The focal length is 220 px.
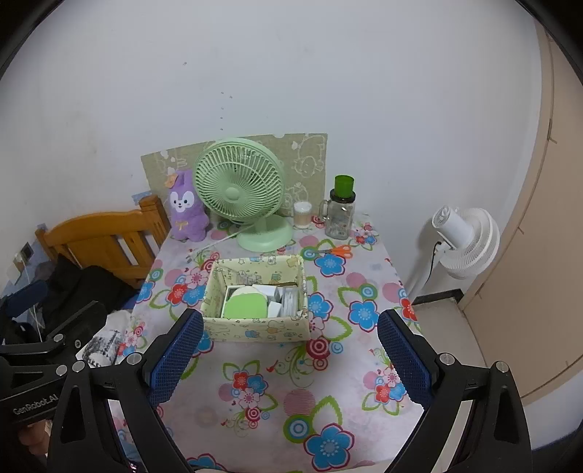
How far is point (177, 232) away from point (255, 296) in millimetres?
392

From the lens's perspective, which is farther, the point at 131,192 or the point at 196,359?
the point at 131,192

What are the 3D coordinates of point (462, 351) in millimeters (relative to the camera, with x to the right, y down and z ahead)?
(1089, 646, 993)

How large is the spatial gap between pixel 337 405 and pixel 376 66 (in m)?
0.827

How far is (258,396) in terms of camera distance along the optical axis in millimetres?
349

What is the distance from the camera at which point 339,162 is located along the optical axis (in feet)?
2.155

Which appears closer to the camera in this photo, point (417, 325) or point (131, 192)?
point (417, 325)

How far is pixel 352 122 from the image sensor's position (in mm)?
570

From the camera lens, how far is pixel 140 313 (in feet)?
1.572

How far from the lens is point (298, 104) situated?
532 millimetres

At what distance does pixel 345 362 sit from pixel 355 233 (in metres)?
0.420

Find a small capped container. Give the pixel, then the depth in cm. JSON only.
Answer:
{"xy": [302, 215], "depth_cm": 68.3}

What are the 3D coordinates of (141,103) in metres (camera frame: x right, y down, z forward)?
(-0.447, -0.440, 0.457)

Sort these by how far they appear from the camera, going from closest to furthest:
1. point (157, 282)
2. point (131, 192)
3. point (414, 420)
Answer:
1. point (414, 420)
2. point (157, 282)
3. point (131, 192)

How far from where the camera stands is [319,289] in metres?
0.536

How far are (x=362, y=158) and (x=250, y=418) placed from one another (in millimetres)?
744

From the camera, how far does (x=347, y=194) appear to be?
1.896 feet

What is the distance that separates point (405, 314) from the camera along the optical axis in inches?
18.25
